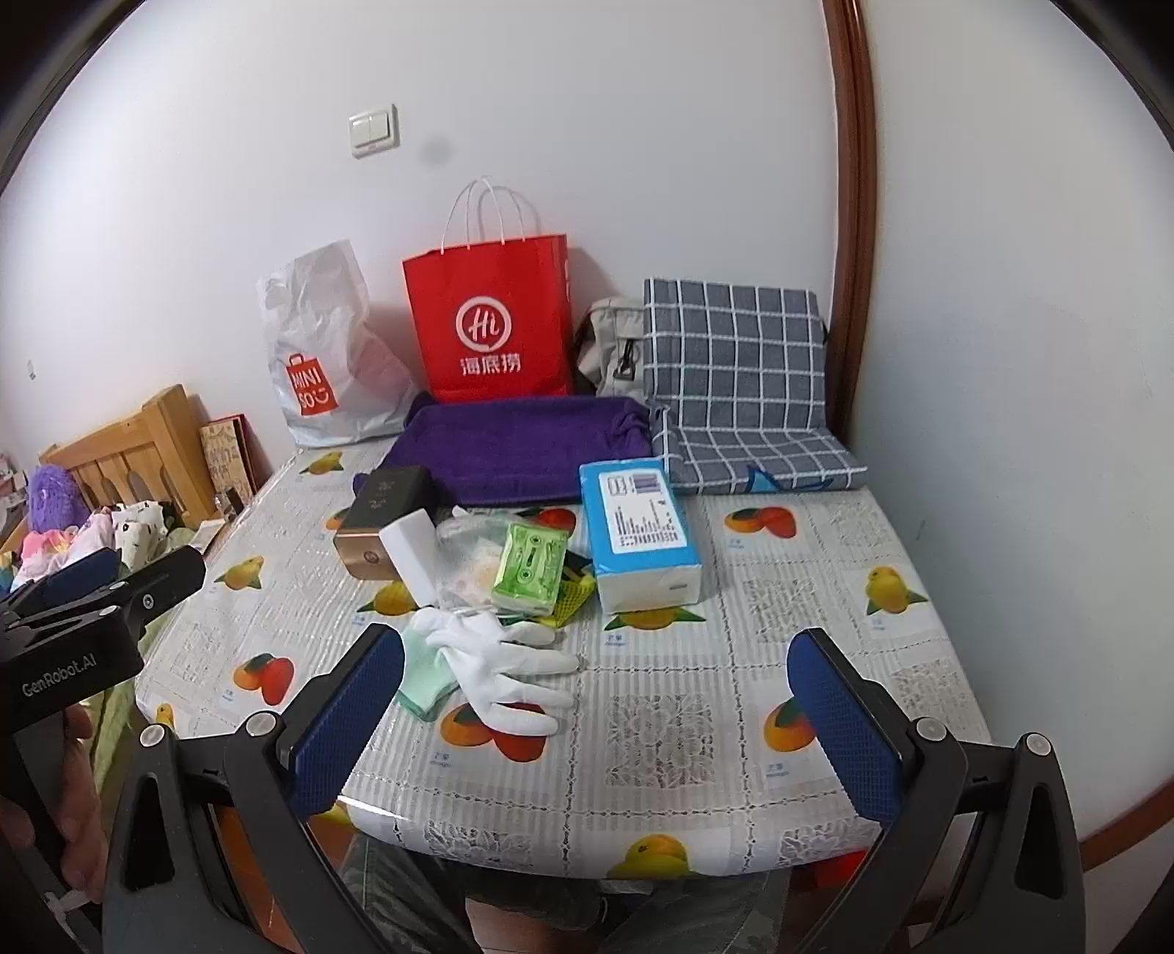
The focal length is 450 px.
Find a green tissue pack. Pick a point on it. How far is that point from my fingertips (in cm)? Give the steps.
Where the fingertips would meet: at (600, 624), depth ≈ 12.9 cm
Green tissue pack: at (527, 581), depth ≈ 35.7 cm
Ahead = object depth - fingertip depth = 35.7 - 12.9 = 22.8 cm
Right of the fingertips ≈ -5.6 cm
Down from the fingertips ≈ 2.9 cm
Total distance = sqrt(ahead^2 + right^2 + down^2) = sqrt(22.8^2 + (-5.6)^2 + 2.9^2) = 23.7 cm
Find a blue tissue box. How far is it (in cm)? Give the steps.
Position in the image: (646, 558)
Edges: (590, 542), (687, 525)
Size in pixels = sqrt((687 - 590)^2 + (542 - 525)^2) = 98 px
True size ≈ 8.7 cm
Depth = focal length * true size / size in pixels = 450 * 8.7 / 98 = 39.9 cm
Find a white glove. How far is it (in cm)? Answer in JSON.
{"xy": [475, 647], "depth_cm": 32.0}
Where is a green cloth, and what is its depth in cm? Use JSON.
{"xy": [430, 680], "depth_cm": 33.8}
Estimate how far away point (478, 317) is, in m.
0.607
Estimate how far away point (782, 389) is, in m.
0.592
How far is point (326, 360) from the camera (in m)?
0.546
